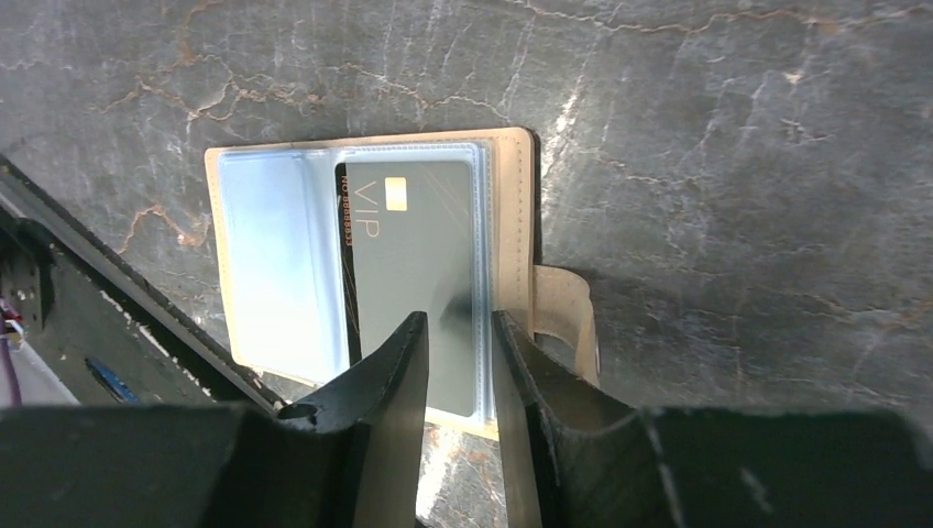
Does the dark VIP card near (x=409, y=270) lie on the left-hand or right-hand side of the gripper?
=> left
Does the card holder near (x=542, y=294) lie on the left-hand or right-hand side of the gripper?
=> right
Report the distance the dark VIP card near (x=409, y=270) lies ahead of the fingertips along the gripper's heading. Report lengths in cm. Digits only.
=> 2.4
